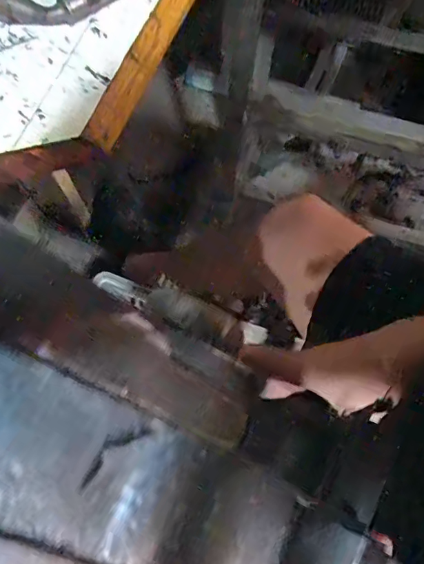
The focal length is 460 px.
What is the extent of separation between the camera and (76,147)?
391mm

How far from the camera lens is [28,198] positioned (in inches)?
15.46

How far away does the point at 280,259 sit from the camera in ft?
1.90

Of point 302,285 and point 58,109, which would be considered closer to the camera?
point 58,109

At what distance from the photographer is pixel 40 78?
40.2 cm

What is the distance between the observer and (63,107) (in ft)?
1.29

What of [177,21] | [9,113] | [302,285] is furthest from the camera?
[302,285]

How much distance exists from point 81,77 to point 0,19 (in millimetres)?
97

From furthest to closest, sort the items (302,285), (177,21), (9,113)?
1. (302,285)
2. (177,21)
3. (9,113)

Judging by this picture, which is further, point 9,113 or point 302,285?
point 302,285

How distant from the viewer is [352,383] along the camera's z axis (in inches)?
14.12

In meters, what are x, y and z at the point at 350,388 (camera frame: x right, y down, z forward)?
(0.107, 0.082, 0.356)

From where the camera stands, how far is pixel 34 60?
1.342ft

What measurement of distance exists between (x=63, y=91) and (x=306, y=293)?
13.89 inches

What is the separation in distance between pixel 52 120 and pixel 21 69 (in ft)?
0.20

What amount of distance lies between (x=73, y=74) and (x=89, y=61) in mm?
19

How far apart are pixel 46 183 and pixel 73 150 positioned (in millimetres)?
36

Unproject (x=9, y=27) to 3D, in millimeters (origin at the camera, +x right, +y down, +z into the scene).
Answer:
(-181, -227, 419)

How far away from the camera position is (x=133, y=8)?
42.7 centimetres

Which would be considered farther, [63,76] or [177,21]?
[177,21]

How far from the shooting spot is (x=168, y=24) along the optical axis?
444 millimetres

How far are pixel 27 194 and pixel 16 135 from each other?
0.156ft

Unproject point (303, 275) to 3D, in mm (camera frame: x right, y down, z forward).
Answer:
(113, -7, 581)
